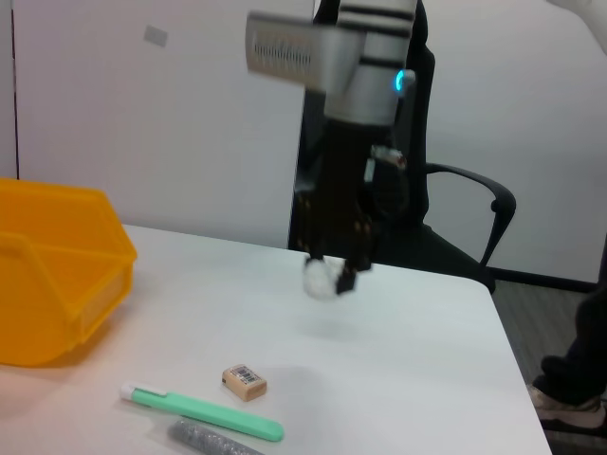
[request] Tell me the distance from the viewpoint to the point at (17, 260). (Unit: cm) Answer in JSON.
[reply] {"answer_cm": 42.7}
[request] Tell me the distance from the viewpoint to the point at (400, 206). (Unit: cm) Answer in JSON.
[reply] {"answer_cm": 186.0}
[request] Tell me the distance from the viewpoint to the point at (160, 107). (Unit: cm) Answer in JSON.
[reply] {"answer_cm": 79.5}
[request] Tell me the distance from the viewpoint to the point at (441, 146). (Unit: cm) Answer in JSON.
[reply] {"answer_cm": 254.3}
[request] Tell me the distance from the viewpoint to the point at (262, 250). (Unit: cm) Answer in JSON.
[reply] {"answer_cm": 78.1}
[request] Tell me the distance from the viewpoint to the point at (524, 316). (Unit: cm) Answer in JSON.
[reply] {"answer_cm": 250.3}
